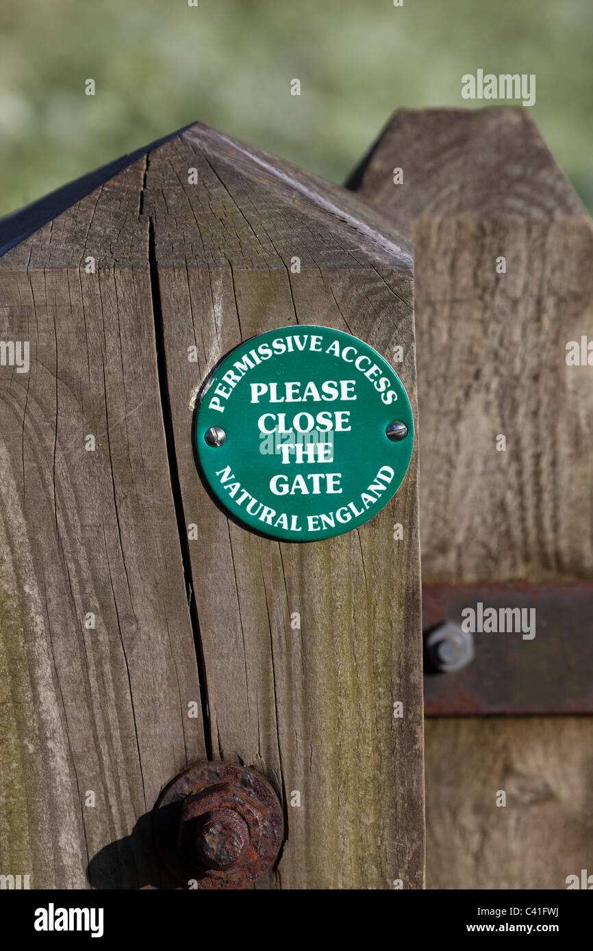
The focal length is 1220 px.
How far from the camera would you say the green circular sign is? A rough figure will do.
Answer: 42 cm from the camera.
Tell me if the rusty bolt is wider than 2 cm.
Answer: Yes.
Does the green circular sign surpass 3 cm in width?
Answer: Yes.
At what distance from the camera does the rusty bolt appear? A rough figure will do.
Answer: Approximately 41 cm.
